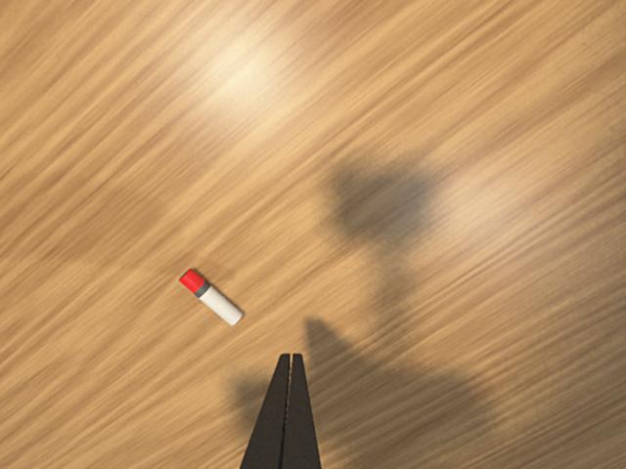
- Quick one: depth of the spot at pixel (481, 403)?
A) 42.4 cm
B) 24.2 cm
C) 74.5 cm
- B) 24.2 cm
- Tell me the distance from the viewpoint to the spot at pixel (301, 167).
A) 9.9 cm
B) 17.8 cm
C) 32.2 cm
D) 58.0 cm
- B) 17.8 cm
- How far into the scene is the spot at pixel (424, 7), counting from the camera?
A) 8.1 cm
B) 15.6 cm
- B) 15.6 cm
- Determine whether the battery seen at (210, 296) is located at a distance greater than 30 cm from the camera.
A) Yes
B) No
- B) No
